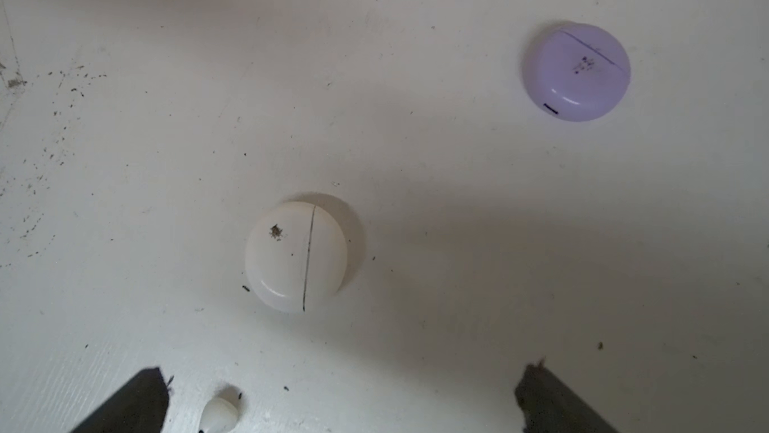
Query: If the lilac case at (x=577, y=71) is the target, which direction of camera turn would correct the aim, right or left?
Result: right
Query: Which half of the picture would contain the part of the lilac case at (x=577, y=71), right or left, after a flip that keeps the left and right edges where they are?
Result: right
